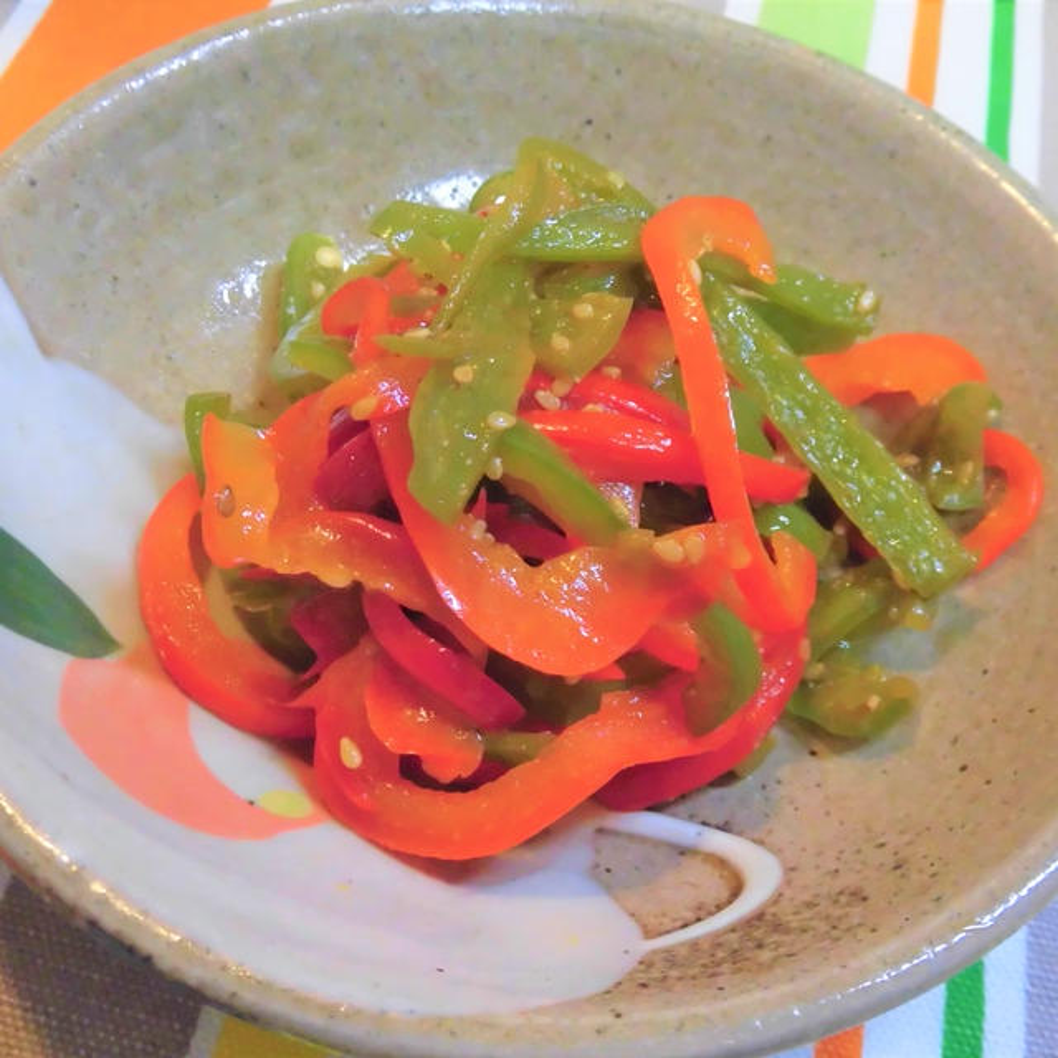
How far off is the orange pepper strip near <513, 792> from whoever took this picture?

0.195 meters.

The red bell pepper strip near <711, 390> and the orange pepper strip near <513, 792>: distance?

0.053 meters.

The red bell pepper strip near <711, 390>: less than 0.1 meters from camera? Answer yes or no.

No.

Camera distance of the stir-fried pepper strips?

0.199 meters.

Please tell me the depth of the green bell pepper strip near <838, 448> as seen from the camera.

0.216 meters.

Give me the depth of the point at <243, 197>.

0.248 meters.

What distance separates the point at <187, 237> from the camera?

0.242 meters.

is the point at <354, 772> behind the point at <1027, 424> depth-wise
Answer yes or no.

No.

